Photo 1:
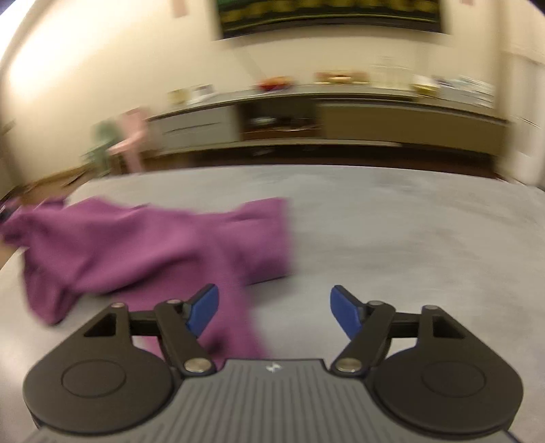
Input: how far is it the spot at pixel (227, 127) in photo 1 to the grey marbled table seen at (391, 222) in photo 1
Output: Best guess: 1.37m.
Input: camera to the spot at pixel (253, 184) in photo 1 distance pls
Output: Approximately 0.42m.
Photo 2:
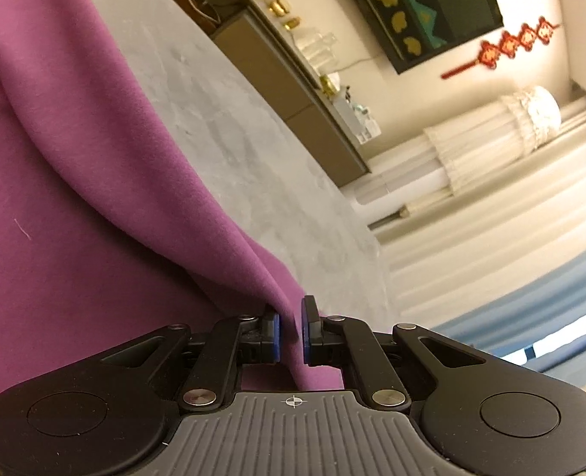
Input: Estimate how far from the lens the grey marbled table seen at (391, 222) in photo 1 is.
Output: 0.30m, roughly.
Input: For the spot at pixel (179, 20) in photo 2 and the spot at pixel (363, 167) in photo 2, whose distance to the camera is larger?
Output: The spot at pixel (363, 167) in photo 2, I'd say.
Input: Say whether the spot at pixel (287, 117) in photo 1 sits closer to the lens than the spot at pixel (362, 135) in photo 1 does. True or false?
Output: False
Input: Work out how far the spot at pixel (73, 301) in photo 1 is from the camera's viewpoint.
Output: Somewhere near 0.24m.
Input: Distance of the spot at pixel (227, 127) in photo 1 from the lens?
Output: Estimated at 1.45m.
